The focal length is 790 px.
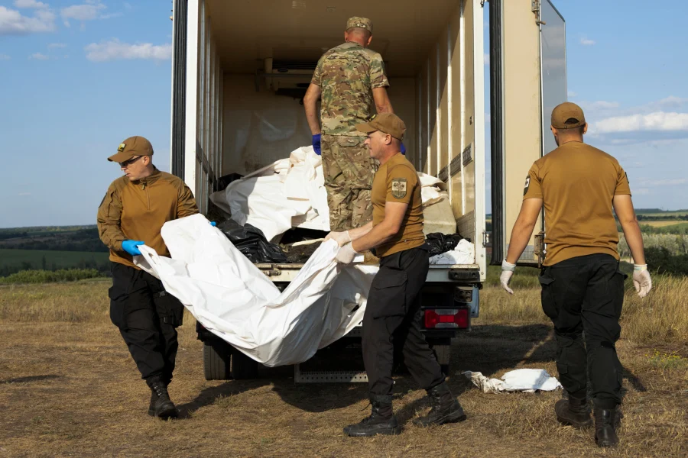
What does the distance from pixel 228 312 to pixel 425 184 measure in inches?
117

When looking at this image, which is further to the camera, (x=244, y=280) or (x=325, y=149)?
(x=325, y=149)

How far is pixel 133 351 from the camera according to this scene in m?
4.91

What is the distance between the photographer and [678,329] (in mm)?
8172

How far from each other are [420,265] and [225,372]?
2.52 metres

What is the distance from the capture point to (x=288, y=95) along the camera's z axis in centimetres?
900

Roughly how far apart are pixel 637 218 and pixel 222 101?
214 inches

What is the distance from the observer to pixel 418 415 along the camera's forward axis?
4.81m

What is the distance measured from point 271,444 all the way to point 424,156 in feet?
15.2

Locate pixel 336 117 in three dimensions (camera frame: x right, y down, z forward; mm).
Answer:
(-55, -841, 5969)

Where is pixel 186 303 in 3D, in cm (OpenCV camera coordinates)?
(-91, 43, 460)

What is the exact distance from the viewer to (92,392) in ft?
19.7

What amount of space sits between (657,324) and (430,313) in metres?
3.99

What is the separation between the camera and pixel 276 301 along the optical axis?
14.9ft

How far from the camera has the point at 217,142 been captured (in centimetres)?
790

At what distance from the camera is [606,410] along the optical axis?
3.97m

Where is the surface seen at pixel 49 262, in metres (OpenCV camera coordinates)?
(-19.31, 2.23, 52.06)

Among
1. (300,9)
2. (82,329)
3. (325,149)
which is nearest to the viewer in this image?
(325,149)

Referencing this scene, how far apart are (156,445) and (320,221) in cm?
283

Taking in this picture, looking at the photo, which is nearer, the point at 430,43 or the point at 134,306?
the point at 134,306

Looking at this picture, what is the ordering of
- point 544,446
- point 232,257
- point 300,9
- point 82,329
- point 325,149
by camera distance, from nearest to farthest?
1. point 544,446
2. point 232,257
3. point 325,149
4. point 300,9
5. point 82,329

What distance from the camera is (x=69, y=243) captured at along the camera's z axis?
75.9 metres

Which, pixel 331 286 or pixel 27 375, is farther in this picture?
pixel 27 375
